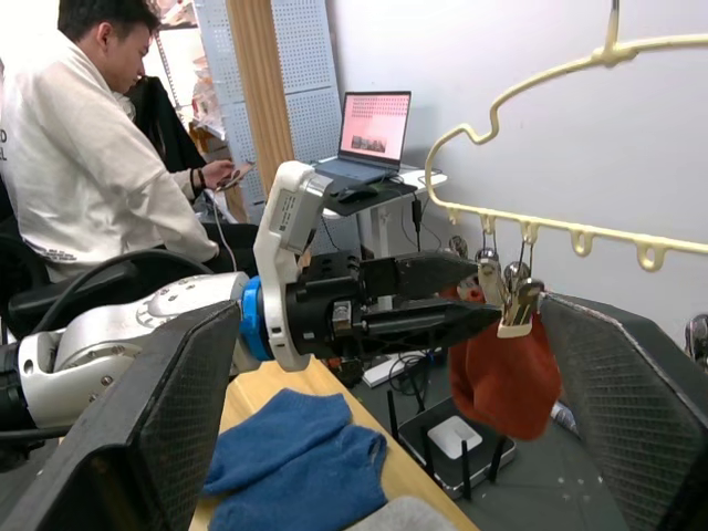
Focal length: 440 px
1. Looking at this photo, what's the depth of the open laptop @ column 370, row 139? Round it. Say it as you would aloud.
fifty-eight inches
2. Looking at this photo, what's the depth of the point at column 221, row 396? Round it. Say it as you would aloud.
four inches
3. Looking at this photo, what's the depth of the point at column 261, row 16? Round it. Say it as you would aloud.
nineteen inches
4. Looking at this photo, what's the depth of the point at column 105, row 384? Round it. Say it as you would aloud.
nine inches
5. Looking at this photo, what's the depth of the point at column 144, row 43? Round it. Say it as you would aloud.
forty-one inches
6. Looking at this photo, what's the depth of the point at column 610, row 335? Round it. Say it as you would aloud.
three inches
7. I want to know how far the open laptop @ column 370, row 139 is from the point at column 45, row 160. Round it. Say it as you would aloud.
thirty-six inches
